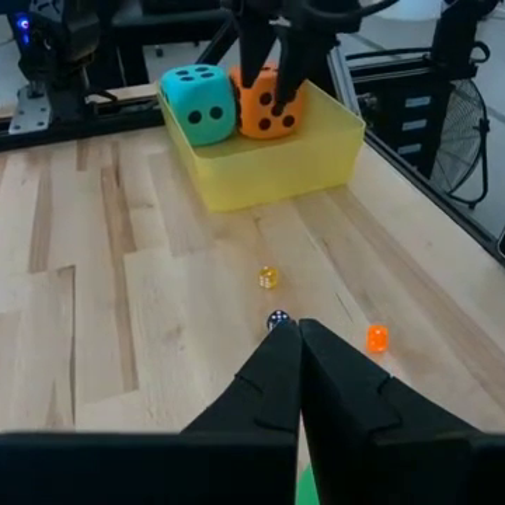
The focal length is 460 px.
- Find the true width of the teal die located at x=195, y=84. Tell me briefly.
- I'd say 8.0 cm.
